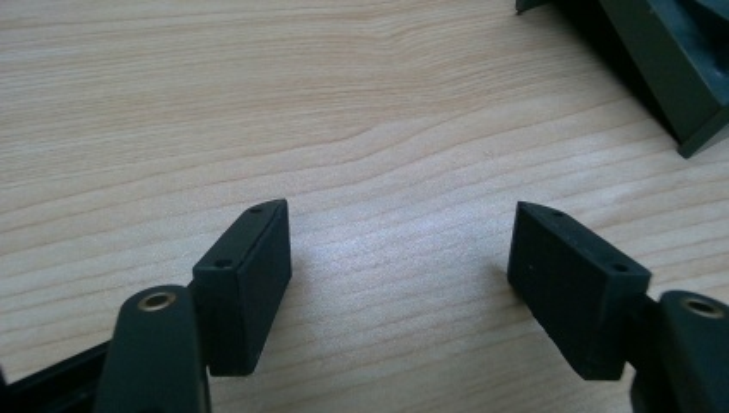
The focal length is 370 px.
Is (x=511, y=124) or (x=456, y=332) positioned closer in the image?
(x=456, y=332)

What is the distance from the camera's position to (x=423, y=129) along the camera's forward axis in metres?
0.138

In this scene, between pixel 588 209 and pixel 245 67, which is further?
pixel 245 67

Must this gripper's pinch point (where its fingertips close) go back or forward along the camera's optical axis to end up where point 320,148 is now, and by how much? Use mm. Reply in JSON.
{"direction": "forward", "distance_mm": 20}

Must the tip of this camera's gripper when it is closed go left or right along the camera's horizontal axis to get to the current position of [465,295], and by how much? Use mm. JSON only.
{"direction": "right", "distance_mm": 20}

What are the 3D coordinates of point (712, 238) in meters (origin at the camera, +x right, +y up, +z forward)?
(0.111, -0.010, 0.118)

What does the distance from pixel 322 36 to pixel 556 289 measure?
13.7 centimetres

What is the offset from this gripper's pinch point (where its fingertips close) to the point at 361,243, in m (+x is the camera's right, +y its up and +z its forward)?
(-0.010, -0.004, 0.003)

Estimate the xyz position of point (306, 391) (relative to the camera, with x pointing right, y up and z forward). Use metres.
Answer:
(-0.015, -0.048, 0.096)

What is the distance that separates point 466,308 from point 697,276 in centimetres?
7.2

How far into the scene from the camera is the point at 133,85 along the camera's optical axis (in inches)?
5.80

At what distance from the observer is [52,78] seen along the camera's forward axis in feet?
0.489

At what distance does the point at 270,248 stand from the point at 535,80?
0.422 feet

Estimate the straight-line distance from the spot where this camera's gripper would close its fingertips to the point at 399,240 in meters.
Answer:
0.005

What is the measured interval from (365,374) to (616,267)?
64 millimetres

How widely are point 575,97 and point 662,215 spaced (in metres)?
0.055

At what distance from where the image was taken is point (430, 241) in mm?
117

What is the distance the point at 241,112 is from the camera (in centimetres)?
14.1

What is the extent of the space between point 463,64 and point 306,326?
12.0cm

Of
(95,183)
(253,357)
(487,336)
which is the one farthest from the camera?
(95,183)

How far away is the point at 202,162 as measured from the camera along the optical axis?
13.0 cm

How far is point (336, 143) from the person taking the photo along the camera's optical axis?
0.134m

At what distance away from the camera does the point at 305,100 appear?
0.473 feet

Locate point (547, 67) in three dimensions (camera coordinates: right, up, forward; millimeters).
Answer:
(76, 58, 154)

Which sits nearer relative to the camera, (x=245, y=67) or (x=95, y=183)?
(x=95, y=183)

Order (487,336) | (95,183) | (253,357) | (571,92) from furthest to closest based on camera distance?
(571,92) → (95,183) → (487,336) → (253,357)

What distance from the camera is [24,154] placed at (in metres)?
0.131
